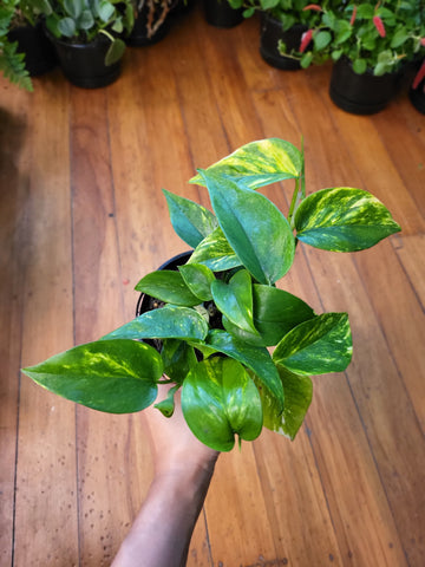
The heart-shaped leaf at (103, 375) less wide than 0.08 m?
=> Yes.
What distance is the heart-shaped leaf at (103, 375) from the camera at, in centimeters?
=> Approx. 53.4 cm.
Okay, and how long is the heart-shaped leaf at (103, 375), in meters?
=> Approx. 0.110 m.
